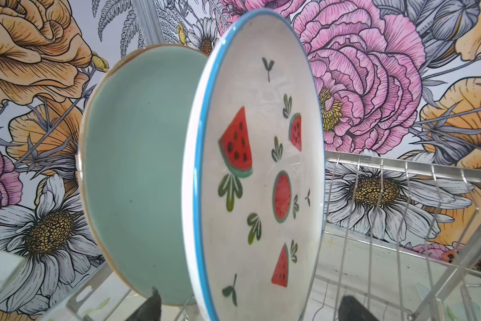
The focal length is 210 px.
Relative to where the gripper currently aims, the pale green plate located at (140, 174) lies 7.1 centimeters left and 3.5 centimeters up.
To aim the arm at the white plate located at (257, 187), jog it 0.7 centimeters right and 3.0 centimeters up.
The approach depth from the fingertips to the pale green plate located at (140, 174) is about 6.6 centimeters.
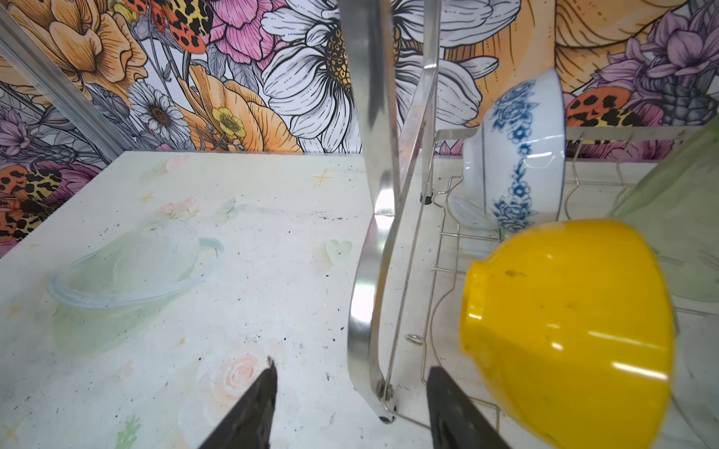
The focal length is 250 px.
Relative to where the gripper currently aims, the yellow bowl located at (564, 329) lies 8.2 centimeters right and 1.5 centimeters up.
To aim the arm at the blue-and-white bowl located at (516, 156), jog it 10.8 centimeters right and 5.9 centimeters up.
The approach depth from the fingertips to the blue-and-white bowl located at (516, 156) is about 10.3 centimeters.
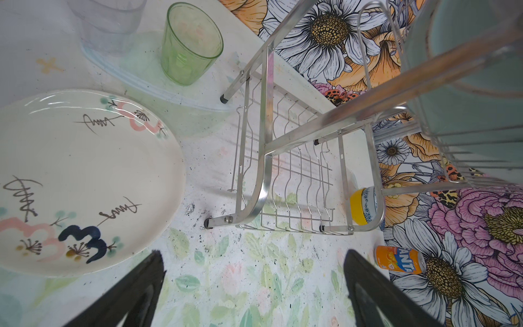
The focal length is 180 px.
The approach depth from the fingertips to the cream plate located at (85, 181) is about 12.3 centimeters.
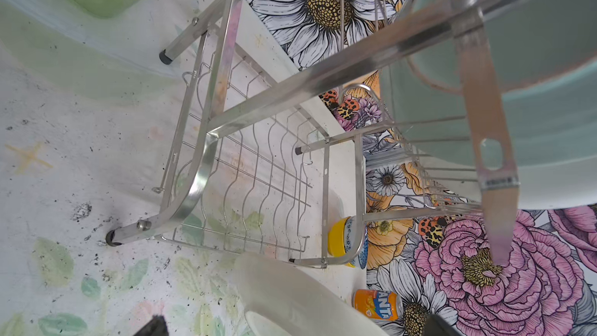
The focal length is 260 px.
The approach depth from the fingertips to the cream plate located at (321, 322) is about 4.0 centimeters.
